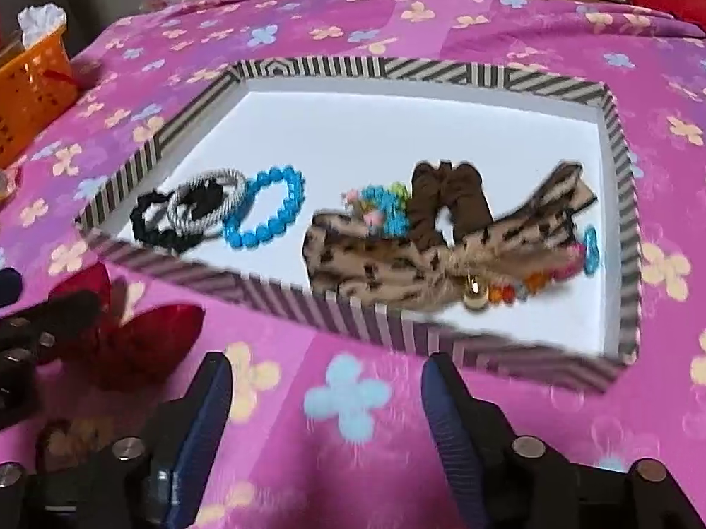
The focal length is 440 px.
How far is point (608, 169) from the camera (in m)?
0.231
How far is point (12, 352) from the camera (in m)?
0.100
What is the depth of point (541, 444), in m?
0.074
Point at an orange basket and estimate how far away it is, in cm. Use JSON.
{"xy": [15, 103], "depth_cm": 46.3}
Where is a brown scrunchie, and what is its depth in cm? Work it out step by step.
Pixel: (443, 186)
Edges: (406, 210), (482, 191)
Size in pixels = sqrt((482 - 406)**2 + (210 - 191)**2) = 78 px
Physical size ~ 4.2 cm
Distance from the camera = focal length * physical size / size in pixels = 440 * 4.2 / 78 = 23.7 cm
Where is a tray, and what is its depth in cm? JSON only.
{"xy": [353, 122], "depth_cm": 33.0}
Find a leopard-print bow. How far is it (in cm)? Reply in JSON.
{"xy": [349, 263], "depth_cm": 19.0}
